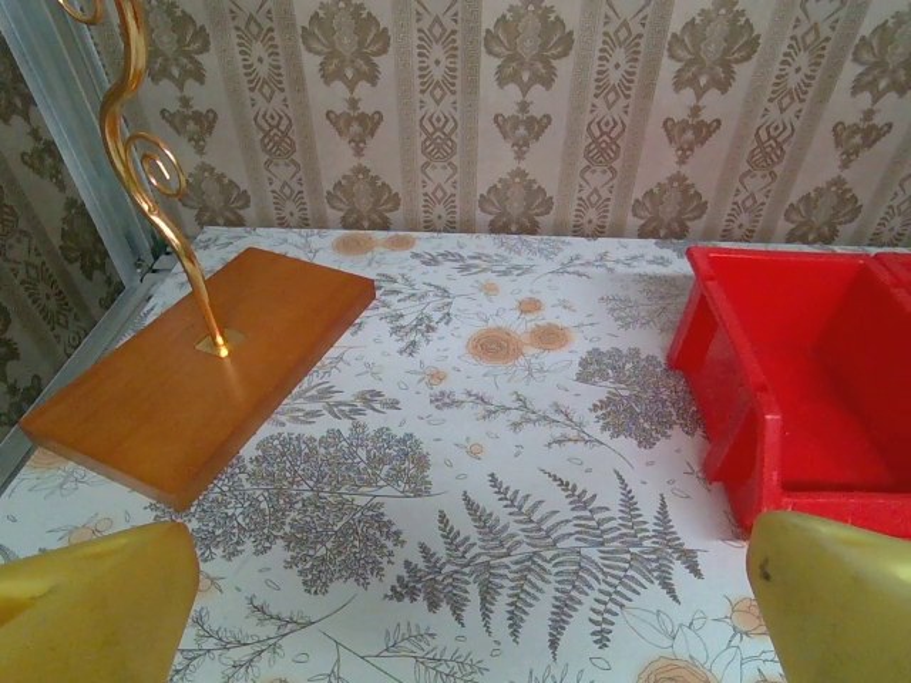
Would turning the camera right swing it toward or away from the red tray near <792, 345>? toward
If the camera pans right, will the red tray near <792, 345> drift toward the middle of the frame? yes
